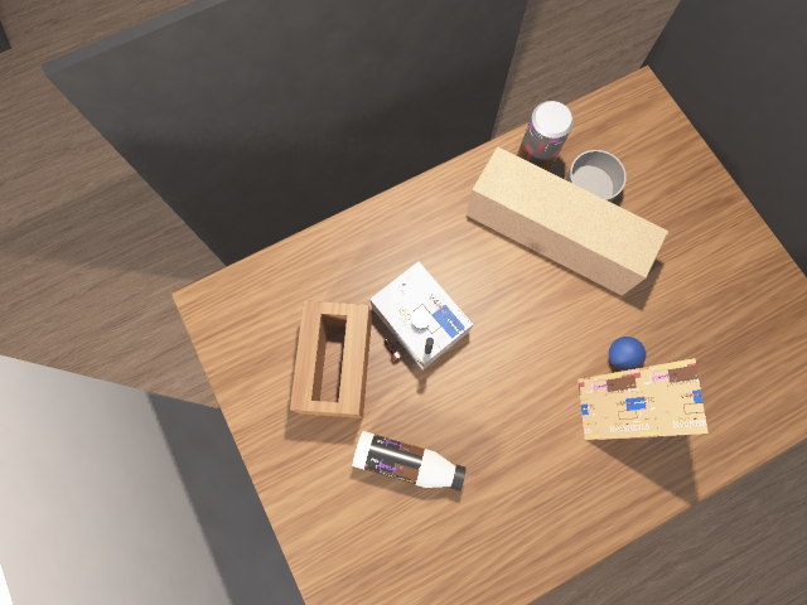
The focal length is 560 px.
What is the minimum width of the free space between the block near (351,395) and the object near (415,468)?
~1.7 centimetres
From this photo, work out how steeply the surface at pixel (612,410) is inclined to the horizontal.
~61 degrees
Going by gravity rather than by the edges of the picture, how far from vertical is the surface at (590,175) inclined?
~90 degrees
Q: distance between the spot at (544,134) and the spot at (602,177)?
~16.8 centimetres
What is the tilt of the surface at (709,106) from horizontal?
~90 degrees
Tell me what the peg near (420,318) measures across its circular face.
~2.4 centimetres
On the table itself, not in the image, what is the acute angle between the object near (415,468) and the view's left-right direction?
~16 degrees
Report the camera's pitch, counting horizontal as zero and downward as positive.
~75 degrees
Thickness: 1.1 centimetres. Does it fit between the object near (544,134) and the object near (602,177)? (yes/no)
yes
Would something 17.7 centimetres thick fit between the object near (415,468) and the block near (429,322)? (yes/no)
no
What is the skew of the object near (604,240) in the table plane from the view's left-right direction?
~30 degrees
